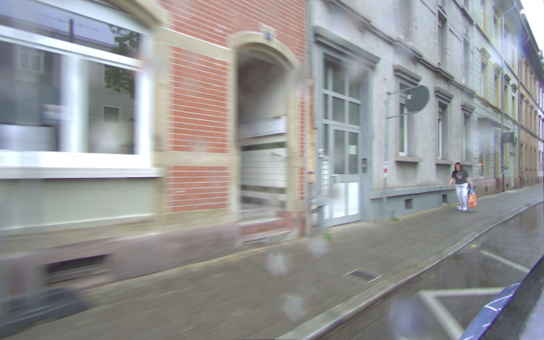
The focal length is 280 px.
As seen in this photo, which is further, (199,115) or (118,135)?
(199,115)

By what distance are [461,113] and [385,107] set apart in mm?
6527

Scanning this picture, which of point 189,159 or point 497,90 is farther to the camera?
point 497,90

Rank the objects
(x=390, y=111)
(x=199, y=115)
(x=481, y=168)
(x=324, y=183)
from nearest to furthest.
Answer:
(x=199, y=115)
(x=324, y=183)
(x=390, y=111)
(x=481, y=168)

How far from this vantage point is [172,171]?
371cm

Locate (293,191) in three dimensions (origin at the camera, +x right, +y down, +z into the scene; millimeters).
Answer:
(474, 440, 5248)

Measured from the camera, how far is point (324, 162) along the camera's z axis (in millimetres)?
6151

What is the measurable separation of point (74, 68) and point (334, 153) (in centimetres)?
490

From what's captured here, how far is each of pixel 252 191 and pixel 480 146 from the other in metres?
12.9

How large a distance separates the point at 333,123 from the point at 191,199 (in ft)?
12.4

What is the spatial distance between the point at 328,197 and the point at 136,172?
3.65 m

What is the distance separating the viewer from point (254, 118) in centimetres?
634

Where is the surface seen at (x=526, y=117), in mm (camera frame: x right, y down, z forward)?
(20863, -3817, 22716)

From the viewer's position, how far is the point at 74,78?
3.24 m

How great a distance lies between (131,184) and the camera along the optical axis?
3.41 meters

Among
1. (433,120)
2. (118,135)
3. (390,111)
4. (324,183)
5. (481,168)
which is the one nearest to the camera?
(118,135)

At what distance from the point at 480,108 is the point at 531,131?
1660cm

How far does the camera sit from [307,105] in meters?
5.49

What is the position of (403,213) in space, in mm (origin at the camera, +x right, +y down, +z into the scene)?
(3805, 1268, 7925)

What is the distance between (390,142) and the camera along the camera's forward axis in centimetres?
766

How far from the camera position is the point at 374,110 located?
710cm

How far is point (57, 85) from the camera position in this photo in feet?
22.1

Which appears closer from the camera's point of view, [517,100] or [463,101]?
[463,101]
